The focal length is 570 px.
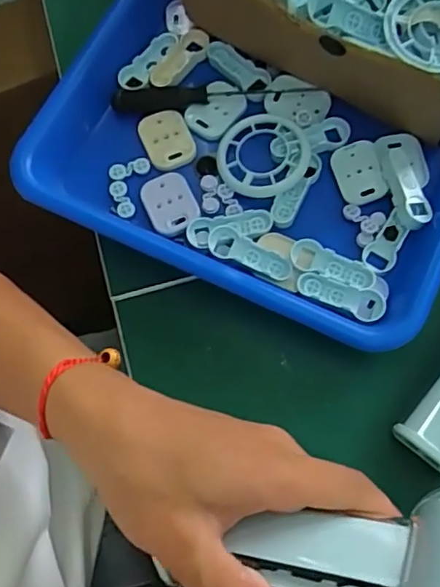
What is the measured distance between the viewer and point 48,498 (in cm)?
34.3

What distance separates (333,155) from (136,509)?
241 millimetres

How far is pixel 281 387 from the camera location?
319 millimetres

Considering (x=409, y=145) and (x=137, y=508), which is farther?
(x=409, y=145)

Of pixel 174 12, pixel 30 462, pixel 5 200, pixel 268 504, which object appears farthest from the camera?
pixel 5 200

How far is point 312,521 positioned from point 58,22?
0.442m

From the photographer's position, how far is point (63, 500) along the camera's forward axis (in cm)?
34.6

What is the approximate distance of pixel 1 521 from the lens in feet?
1.001

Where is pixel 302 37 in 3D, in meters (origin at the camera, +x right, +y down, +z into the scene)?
(0.046, -0.139, 0.317)

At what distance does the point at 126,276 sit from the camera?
0.341 metres

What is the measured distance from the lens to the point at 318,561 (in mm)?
205

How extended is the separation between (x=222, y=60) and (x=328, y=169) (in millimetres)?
103

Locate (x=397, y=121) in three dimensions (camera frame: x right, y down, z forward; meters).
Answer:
(0.109, -0.105, 0.349)

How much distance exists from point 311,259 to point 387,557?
0.178 metres

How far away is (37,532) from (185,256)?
0.177 meters

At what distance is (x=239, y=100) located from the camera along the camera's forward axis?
37.3 cm

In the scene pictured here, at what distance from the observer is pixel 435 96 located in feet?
1.003

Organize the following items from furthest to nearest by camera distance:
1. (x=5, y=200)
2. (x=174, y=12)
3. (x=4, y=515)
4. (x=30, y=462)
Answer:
(x=5, y=200) > (x=174, y=12) > (x=30, y=462) > (x=4, y=515)

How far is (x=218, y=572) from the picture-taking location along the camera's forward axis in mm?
203

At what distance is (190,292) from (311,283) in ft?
0.238

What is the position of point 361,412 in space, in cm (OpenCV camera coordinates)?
(7.8, 6.5, 30.6)

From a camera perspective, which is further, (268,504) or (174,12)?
(174,12)

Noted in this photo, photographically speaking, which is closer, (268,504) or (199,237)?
(268,504)
